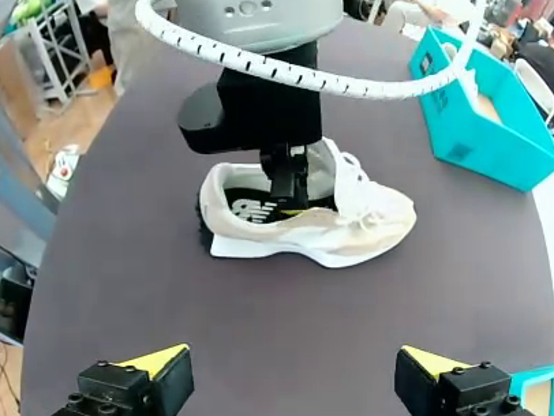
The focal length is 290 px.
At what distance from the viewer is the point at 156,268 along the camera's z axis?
1.155 feet

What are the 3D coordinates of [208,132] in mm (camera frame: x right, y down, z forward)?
(-50, -56, 202)

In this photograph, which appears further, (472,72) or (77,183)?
(472,72)

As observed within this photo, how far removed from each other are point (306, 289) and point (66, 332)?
346 millimetres

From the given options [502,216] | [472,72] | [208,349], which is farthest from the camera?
[472,72]

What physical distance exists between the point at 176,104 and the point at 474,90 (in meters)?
0.634

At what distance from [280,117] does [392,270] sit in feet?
0.954

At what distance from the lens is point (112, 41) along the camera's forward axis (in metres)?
0.757

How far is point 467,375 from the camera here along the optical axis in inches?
2.37

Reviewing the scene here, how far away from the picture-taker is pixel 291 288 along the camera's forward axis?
356mm

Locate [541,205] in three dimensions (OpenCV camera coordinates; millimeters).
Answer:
(664, -37, 501)

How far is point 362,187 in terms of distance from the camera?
324 mm

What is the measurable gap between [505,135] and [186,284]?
58.5 cm

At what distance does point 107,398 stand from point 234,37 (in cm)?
15.4

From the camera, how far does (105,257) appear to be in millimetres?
351

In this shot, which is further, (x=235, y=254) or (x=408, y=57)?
(x=408, y=57)

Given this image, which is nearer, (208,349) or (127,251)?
(208,349)

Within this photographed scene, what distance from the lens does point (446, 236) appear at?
1.367ft

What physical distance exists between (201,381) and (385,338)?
24.4 centimetres

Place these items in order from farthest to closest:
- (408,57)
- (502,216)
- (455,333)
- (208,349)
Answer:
(408,57) → (502,216) → (455,333) → (208,349)

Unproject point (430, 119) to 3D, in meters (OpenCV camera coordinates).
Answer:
(0.320, -0.200, 0.530)

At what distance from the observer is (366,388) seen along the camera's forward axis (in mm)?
298

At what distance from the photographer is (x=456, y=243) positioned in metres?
0.413
